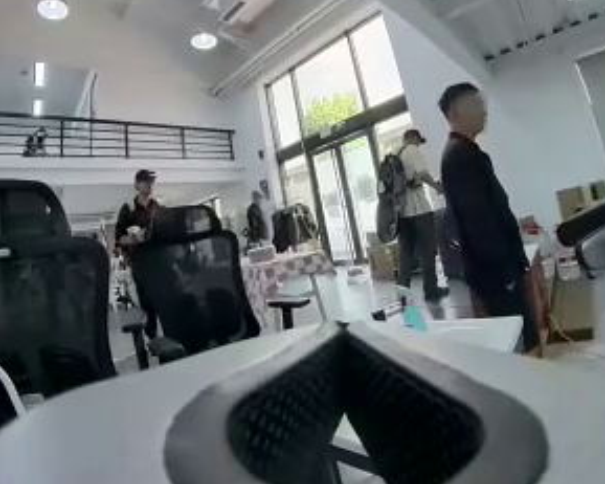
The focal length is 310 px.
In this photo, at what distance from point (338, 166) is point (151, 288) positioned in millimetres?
4988

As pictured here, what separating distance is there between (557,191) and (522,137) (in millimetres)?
863

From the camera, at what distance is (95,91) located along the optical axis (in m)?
5.427

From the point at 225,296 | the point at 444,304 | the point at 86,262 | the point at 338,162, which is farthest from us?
the point at 338,162

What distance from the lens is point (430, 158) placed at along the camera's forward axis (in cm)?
438.3

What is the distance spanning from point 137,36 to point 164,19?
747 millimetres

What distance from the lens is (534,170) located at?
342.8 cm

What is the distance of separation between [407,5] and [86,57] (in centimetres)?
659.9

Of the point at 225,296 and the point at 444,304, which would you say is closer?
the point at 225,296

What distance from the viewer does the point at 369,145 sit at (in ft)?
17.668

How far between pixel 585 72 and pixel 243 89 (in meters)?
6.823

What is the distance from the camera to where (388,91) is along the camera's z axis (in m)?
4.902

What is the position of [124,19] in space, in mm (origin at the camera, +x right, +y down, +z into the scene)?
(-4130, -4672, 5489)

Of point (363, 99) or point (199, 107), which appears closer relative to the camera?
point (363, 99)

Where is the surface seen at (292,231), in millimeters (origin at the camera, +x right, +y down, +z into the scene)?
(-204, -195, 6141)

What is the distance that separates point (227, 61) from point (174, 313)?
7.145 meters

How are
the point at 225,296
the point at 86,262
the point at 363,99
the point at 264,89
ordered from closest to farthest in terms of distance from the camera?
the point at 86,262, the point at 225,296, the point at 363,99, the point at 264,89

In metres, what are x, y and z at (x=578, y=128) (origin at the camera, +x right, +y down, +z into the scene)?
(3.453, -1.255, 2.923)

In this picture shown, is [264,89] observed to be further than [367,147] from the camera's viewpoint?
Yes

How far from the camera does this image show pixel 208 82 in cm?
717.0

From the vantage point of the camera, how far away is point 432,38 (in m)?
2.313

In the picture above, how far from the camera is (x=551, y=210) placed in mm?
3388

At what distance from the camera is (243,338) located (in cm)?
158.4
